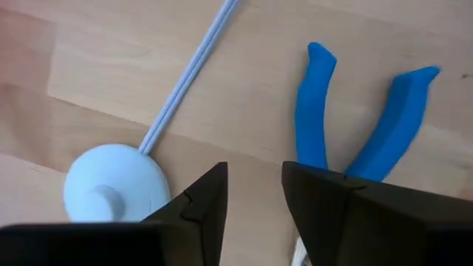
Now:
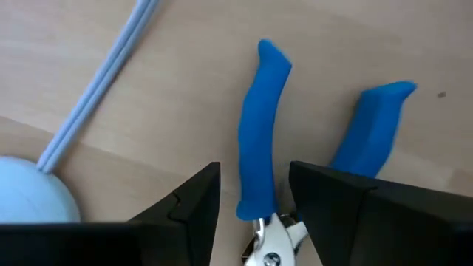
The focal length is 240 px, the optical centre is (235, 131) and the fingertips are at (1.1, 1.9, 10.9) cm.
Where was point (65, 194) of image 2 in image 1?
[159, 170]
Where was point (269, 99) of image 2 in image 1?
[318, 92]
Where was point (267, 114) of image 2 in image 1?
[316, 105]
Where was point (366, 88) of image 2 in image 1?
[399, 74]
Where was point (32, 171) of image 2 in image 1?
[134, 154]
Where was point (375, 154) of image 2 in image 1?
[405, 133]
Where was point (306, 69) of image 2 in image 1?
[349, 62]
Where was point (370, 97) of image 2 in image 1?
[401, 82]
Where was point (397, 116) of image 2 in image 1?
[425, 98]
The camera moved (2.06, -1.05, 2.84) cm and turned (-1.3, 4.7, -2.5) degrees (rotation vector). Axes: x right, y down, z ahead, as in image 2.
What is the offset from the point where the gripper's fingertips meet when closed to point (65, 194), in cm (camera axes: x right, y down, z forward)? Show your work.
Same point in image 1: (159, 170)
Lens distortion: small
With the camera's turn undone = (159, 170) rotated by (1.3, -4.7, 2.5) degrees = (135, 162)
Parallax in x = 135 - 65 = 70 px
Pixels from centre = 135 - 235 = -100 px
Depth = (focal length * move right - pixels from centre * move ahead) / parallax = (240 * 2.06 - (-100) * 2.84) / 70 = (494.4 - (-284)) / 70 = 778.4 / 70 = 11.1 cm
Right of the camera = (x - centre x) * depth / focal length = (65 - 235) * 11.1 / 240 = -7.9 cm
Down from the camera = (y - centre y) * depth / focal length = (194 - 131) * 11.1 / 240 = 2.9 cm
Offset = (right, down, depth) - fingertips = (-7.9, 2.9, 11.1) - (1.1, 1.9, 10.9) = (-9.0, 1.0, 0.2) cm
Between the fingers? no
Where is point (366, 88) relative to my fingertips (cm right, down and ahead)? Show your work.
Same point in image 1: (399, 74)
Lens distortion: small
With the camera's turn undone = (399, 74) rotated by (1.3, -4.7, 2.5) degrees = (375, 78)
Parallax in y = 78 - 88 = -10 px
Pixels from centre = 78 - 131 = -53 px
Depth = (focal length * move down - pixels from centre * move ahead) / parallax = (240 * (-1.05) - (-53) * 2.84) / (-10) = (-252 - (-150.52)) / (-10) = -101.48 / (-10) = 10.1 cm
Right of the camera = (x - centre x) * depth / focal length = (366 - 235) * 10.1 / 240 = 5.5 cm
Down from the camera = (y - centre y) * depth / focal length = (88 - 131) * 10.1 / 240 = -1.8 cm
Offset = (right, down, depth) - fingertips = (5.5, -1.8, 10.1) - (1.1, 1.9, 10.9) = (4.4, -3.7, -0.8) cm
Between the fingers? no
